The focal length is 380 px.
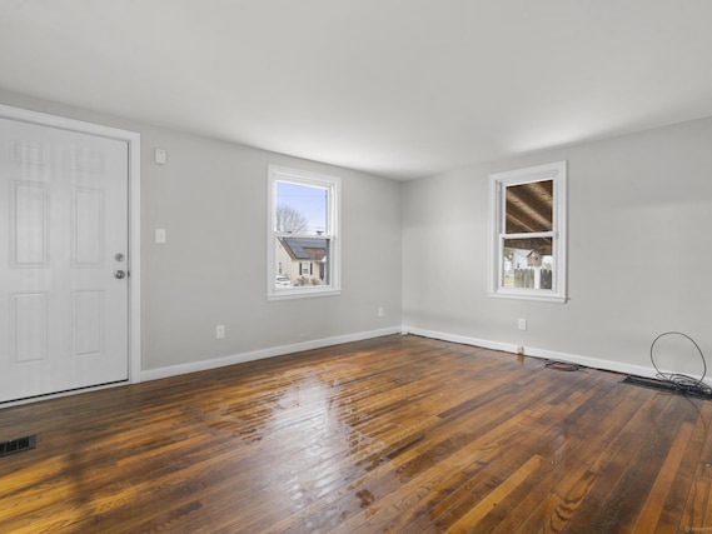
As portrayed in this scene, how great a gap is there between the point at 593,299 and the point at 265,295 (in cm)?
343

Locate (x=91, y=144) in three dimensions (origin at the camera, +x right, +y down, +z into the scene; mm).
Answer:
(-2187, -1016, 3145)

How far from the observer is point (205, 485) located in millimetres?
1822

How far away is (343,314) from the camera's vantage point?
5065mm

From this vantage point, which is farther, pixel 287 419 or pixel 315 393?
pixel 315 393

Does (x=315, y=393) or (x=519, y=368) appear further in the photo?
(x=519, y=368)

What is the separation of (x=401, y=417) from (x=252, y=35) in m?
2.54

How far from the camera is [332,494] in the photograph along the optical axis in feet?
5.78

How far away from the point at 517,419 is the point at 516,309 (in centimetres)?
212

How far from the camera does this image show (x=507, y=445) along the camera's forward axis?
2.24 metres

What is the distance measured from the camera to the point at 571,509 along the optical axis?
167cm

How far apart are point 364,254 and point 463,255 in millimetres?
1314

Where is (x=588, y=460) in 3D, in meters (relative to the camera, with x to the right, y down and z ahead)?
(1.25, 1.04, 2.08)

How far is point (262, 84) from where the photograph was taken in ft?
8.83

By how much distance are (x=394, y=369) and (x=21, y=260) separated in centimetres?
323

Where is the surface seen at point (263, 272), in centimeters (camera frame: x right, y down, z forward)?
(-103, 5, 423)

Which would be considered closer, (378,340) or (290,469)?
(290,469)

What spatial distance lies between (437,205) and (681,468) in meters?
3.86

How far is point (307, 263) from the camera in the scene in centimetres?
476

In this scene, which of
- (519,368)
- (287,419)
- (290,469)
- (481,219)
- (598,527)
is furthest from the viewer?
(481,219)

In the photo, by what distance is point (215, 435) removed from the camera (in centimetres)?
235

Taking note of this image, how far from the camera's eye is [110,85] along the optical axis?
8.82ft

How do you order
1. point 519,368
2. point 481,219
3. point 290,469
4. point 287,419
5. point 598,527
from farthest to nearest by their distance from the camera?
point 481,219
point 519,368
point 287,419
point 290,469
point 598,527
